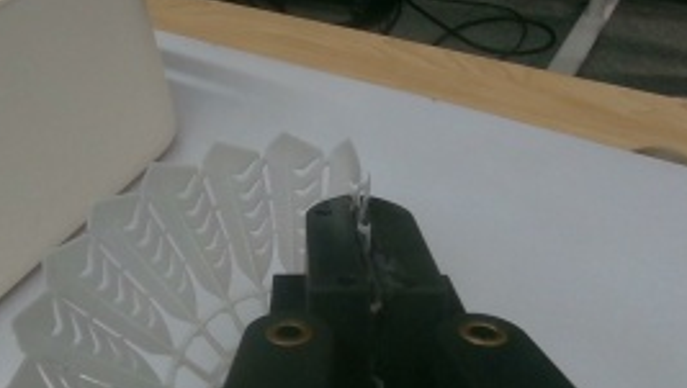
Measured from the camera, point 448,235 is 12.7 inches away.
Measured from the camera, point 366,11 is 66.5 inches away.
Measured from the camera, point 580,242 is 12.4 inches away.
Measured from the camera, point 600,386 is 10.2 inches away.
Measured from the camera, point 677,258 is 12.1 inches away.
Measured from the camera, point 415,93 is 17.6 inches away.
